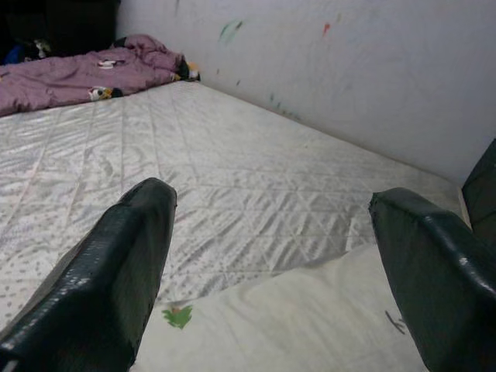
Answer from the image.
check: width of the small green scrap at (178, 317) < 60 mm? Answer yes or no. yes
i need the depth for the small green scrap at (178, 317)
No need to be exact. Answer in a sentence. The small green scrap at (178, 317) has a depth from the camera of 0.40 m.
